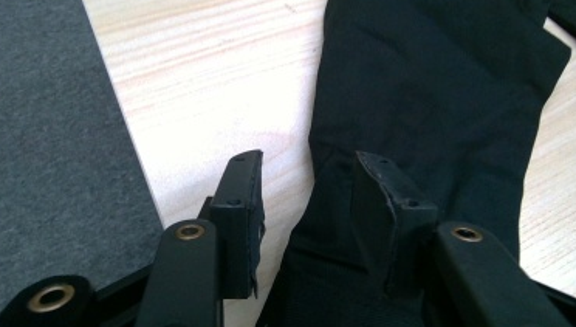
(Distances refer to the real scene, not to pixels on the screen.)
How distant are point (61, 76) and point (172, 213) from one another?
36.63 inches

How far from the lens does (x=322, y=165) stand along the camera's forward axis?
0.130 meters

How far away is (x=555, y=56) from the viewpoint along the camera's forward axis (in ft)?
0.521

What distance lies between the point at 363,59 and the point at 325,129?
0.137ft

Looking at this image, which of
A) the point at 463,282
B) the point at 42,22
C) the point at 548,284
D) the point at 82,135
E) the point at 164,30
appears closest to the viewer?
the point at 463,282

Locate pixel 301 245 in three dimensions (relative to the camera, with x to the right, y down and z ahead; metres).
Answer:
(0.004, 0.026, 0.106)

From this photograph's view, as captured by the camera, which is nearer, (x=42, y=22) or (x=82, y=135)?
(x=82, y=135)

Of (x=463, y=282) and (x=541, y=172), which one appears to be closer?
(x=463, y=282)

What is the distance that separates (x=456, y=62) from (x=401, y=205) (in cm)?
11.8

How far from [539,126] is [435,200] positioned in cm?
7.3

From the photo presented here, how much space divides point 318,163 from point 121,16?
0.388ft

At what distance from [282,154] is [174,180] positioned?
0.146ft

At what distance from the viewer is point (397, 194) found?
0.078 m

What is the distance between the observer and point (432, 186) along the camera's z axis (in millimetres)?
139

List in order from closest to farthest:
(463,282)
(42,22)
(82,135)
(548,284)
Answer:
(463,282), (548,284), (82,135), (42,22)

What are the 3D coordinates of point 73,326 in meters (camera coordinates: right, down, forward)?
(-0.033, 0.025, 0.050)

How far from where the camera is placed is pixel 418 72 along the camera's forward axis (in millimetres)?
157

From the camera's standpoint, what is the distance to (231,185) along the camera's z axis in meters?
0.083

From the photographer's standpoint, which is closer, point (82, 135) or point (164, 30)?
point (164, 30)

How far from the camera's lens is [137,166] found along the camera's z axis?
77.0 centimetres

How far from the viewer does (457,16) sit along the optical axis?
0.545 ft

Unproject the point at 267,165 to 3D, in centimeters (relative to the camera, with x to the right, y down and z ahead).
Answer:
(-0.9, 0.1, 13.8)

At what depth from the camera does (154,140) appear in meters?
0.136
